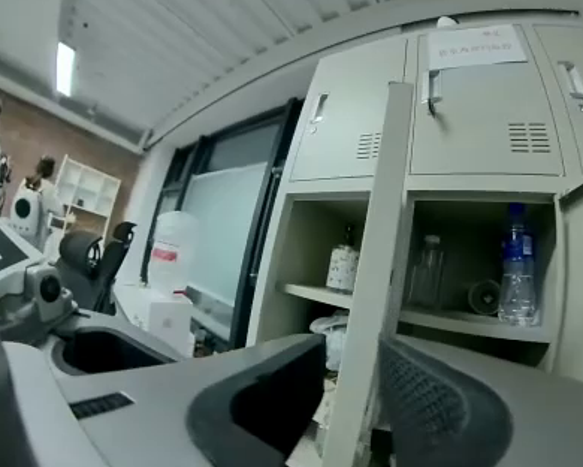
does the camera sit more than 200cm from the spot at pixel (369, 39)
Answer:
No
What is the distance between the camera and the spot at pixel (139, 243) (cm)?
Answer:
345.8cm
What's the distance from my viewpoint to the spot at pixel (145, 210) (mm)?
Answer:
3486mm
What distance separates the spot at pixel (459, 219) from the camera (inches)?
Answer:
16.0in
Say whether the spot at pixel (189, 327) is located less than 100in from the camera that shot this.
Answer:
Yes
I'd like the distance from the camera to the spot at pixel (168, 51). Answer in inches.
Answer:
75.9in
